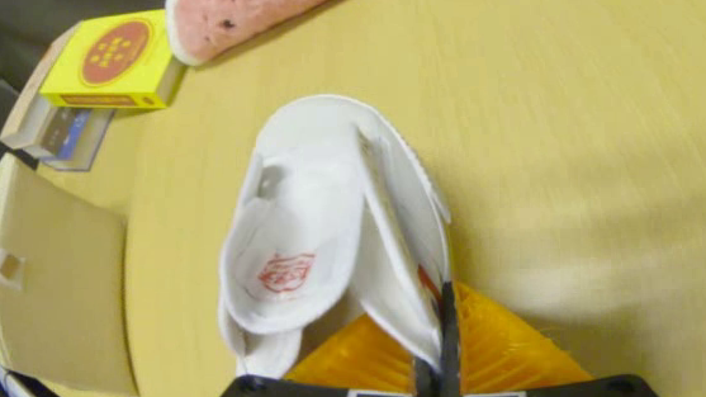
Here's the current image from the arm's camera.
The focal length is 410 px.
Report the depth difference of the spot at pixel (520, 76) with respect to the round pale wooden table @ (641, 147). Answer in centimetres. Digits only.
=> 7
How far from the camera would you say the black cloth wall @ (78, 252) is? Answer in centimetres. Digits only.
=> Black cloth wall not visible.
More than 10 centimeters between the camera and the spot at pixel (697, 3)? Reply YES or NO.
=> YES.
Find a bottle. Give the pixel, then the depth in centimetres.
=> No bottle visible.
Which one is less deep in the scene, the spot at pixel (538, 318) or the spot at pixel (472, 95)?
=> spot at pixel (538, 318)
